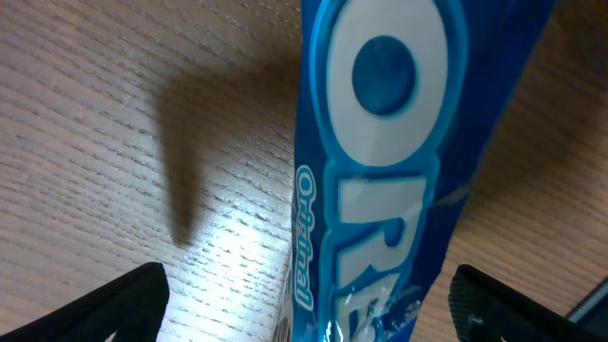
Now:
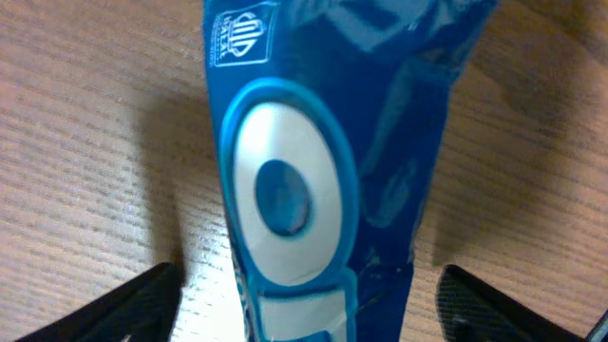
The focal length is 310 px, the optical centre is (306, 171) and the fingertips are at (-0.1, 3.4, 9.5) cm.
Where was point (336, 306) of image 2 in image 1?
[416, 193]
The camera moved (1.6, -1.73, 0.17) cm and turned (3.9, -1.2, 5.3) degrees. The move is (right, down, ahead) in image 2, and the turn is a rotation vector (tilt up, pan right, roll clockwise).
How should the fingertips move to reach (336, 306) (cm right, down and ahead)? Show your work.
In image 1: (416, 193)
Lens distortion: small
With the camera's turn undone = (416, 193) rotated by (-3.9, 1.2, -5.3) degrees = (427, 204)
Shift in y = 204 − 306 = -102 px
Pixels from centre = 204 − 171 = 33 px
Depth = (focal length × move down − pixels from centre × move ahead) ÷ shift = (310 × (-1.73) − 33 × 0.17) ÷ (-102) = (-536.3 − 5.61) ÷ (-102) = -541.91 ÷ (-102) = 5.3 cm
Right of the camera = (x − centre x) × depth ÷ focal length = (336 − 306) × 5.3 ÷ 310 = 0.5 cm
Down from the camera = (y − centre y) × depth ÷ focal length = (306 − 171) × 5.3 ÷ 310 = 2.3 cm
Offset = (right, down, depth) − fingertips = (0.5, 2.3, 5.3) − (-0.1, 3.4, 9.5) = (0.6, -1.1, -4.2) cm
If I closed now, would that point be between the fingertips? no
